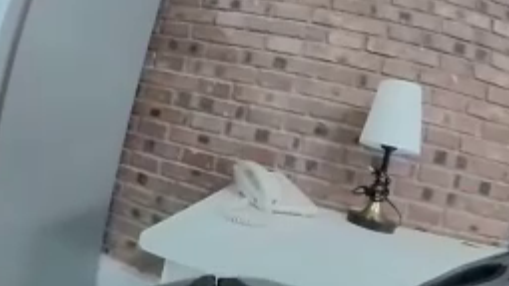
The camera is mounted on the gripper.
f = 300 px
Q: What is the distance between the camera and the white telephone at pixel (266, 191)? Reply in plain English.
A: About 65.1 cm.
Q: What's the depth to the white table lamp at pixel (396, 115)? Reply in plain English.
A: 67.8 cm from the camera.
